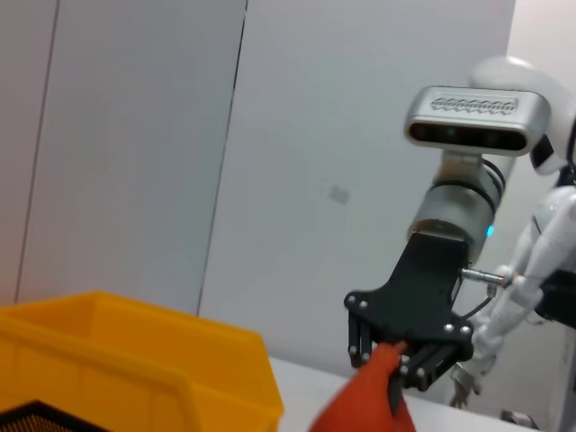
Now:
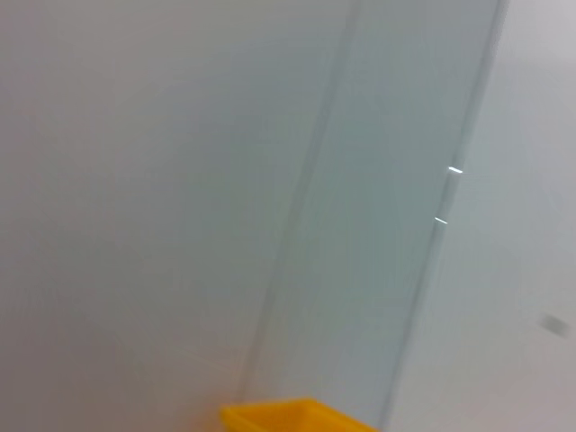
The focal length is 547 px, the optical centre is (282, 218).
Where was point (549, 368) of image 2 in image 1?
[334, 233]
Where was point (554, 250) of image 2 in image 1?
[334, 125]
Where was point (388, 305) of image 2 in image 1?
[184, 193]
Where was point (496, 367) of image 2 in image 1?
[290, 239]
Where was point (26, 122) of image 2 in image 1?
out of view
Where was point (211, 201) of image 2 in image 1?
out of view
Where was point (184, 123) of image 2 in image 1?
out of view
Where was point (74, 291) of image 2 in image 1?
out of view
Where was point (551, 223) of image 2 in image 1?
[330, 100]
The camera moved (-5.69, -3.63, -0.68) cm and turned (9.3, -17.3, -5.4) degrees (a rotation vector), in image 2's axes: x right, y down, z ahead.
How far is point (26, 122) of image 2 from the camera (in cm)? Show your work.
Match in image 1: out of view, so can't triangulate
Depth ≈ 33.4 cm
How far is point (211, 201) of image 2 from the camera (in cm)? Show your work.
Match in image 1: out of view, so can't triangulate
Depth ≈ 46.7 cm
